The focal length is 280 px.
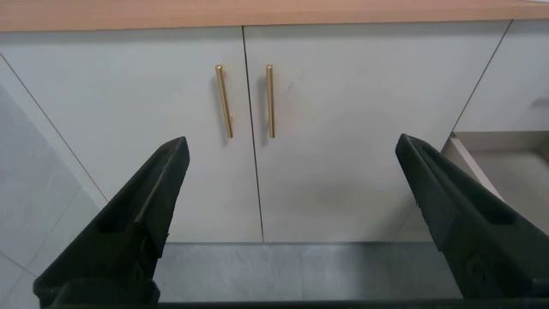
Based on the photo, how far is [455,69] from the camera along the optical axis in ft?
1.450

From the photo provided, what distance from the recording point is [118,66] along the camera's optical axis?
0.457 metres

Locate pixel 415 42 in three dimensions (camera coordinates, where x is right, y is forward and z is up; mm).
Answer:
(212, 414, 169)

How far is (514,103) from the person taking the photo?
48.1 cm

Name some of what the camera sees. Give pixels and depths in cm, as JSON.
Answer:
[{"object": "cupboard doors", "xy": [344, 129], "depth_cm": 55.1}]

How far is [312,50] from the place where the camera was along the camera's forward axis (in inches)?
17.02

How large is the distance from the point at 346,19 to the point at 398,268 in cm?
76.7

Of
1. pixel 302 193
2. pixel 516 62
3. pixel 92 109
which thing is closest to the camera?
pixel 516 62

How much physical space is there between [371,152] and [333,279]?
0.445 metres

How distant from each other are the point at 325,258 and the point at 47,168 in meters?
0.760

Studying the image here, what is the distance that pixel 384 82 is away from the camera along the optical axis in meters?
0.470

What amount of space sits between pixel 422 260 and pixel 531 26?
711mm

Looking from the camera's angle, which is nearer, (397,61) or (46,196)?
(397,61)

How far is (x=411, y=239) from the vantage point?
0.849 meters

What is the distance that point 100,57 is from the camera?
44.6 cm

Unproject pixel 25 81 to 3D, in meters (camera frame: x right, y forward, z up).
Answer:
(-0.433, 0.483, 0.129)

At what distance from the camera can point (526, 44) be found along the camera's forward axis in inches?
15.95

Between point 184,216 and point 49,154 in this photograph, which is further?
point 184,216
